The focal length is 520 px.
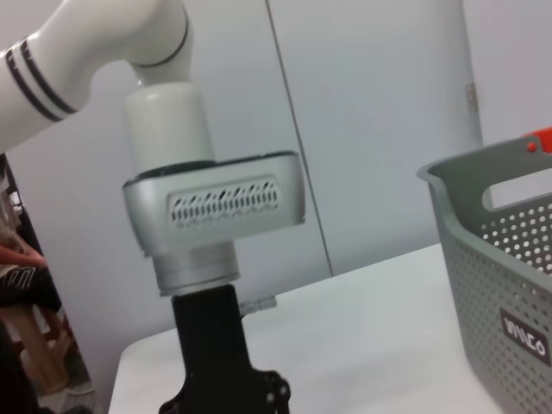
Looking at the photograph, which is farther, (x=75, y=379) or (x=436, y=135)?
(x=75, y=379)

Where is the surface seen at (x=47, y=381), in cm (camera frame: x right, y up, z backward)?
(-93.7, -68.9, -210.9)

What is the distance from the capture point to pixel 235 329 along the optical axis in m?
0.366

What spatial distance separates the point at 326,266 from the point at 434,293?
0.681 feet

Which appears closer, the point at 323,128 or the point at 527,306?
the point at 527,306

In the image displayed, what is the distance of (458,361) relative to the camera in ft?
1.681

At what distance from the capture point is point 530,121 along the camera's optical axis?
0.677 metres

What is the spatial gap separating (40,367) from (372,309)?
6.106 feet

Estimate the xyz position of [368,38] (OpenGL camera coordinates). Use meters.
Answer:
(0.126, 0.247, -0.757)

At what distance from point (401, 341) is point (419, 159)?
13.03 inches

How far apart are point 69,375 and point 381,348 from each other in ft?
6.522

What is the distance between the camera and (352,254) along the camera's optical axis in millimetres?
829

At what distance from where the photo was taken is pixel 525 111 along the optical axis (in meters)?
0.680

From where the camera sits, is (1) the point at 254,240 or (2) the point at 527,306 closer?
(2) the point at 527,306

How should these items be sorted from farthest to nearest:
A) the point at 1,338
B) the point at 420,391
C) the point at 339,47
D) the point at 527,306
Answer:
1. the point at 339,47
2. the point at 1,338
3. the point at 420,391
4. the point at 527,306

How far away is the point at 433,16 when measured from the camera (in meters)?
0.757

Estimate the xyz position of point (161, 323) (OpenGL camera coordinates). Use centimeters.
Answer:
(-17.9, -17.0, -78.4)

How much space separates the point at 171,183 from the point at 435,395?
1.020 ft

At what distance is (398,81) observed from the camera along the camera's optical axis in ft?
2.543

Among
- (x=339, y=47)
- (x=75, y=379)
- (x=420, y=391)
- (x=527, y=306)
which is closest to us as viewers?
(x=527, y=306)

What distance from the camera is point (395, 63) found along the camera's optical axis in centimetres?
76.9

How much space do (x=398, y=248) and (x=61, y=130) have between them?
0.530 meters

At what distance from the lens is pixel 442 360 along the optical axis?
521 millimetres
